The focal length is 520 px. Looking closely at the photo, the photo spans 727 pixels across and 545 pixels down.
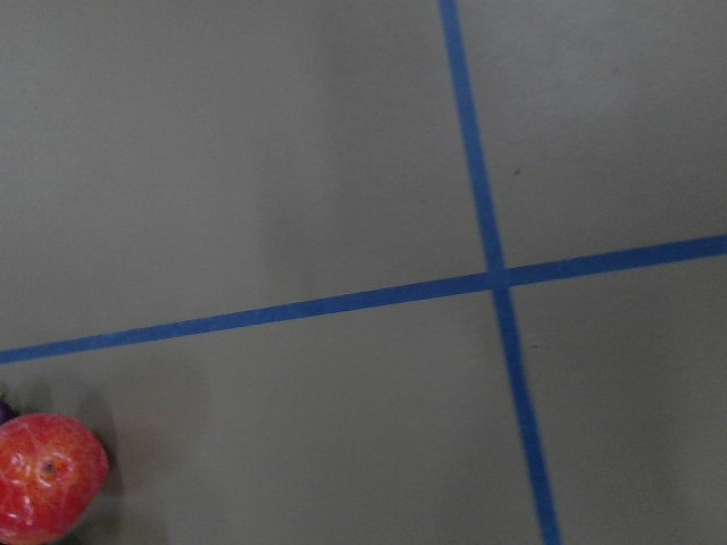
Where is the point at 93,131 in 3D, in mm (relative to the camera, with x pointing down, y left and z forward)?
(-103, 199, 385)

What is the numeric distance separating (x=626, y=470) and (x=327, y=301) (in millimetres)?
183

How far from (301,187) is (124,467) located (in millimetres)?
226

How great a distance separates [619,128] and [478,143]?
0.238 ft

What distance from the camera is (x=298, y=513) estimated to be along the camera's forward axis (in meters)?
0.32

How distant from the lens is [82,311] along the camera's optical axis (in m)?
0.38

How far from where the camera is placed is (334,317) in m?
0.32

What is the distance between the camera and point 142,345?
1.177 feet

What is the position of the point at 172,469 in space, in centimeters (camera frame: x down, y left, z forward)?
(13.1, 12.6, 34.5)

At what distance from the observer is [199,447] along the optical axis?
1.115 ft

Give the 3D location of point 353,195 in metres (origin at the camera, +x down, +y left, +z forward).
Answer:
(-0.045, 0.006, 0.318)

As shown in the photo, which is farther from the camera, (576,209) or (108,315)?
(108,315)

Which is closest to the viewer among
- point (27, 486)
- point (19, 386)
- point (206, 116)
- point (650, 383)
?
point (650, 383)

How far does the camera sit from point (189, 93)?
361mm

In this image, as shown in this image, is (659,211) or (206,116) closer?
(659,211)

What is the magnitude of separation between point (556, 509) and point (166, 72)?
36.8cm

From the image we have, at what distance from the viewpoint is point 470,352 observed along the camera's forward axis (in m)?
0.29

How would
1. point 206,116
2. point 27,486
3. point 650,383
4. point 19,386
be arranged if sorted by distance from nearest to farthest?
1. point 650,383
2. point 27,486
3. point 206,116
4. point 19,386

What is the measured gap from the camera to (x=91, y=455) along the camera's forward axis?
12.99 inches

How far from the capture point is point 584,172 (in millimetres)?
278

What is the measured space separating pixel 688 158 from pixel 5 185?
46.9cm

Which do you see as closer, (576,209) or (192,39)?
(576,209)

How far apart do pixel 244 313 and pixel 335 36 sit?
0.605 feet
